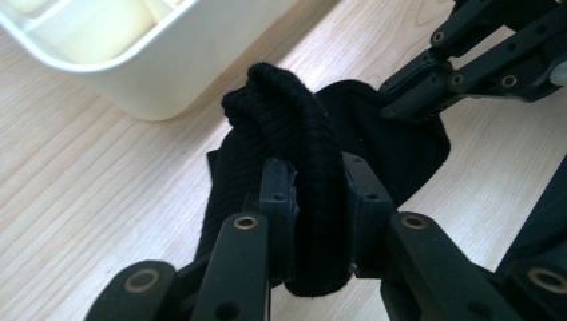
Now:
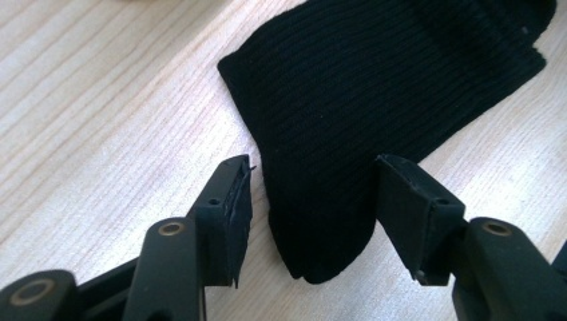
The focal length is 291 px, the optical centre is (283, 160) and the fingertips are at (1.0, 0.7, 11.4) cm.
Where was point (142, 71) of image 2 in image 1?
[163, 172]
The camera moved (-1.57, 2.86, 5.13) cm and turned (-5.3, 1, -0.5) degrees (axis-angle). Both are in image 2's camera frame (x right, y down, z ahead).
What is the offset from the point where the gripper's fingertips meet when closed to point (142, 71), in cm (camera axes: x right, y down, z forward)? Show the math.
Same point in image 1: (163, 172)
Lens distortion: small
Without the rotation = (163, 172) rotated by (5.3, -1, 0.5) degrees = (157, 144)
Disparity in y = 144 - 71 = 73 px
Pixels from centre = 144 - 160 = -16 px
Depth = (focal length * move down - pixels from centre * move ahead) / disparity = (291 * 2.86 - (-16) * 5.13) / 73 = (832.26 - (-82.08)) / 73 = 914.34 / 73 = 12.5 cm
Right of the camera = (x - centre x) * depth / focal length = (142 - 283) * 12.5 / 291 = -6.1 cm
Down from the camera = (y - centre y) * depth / focal length = (71 - 160) * 12.5 / 291 = -3.8 cm
Offset = (right, down, depth) - fingertips = (-6.1, -3.8, 12.5) - (1.0, 0.7, 11.4) = (-7.1, -4.5, 1.1) cm
Between the fingers? no
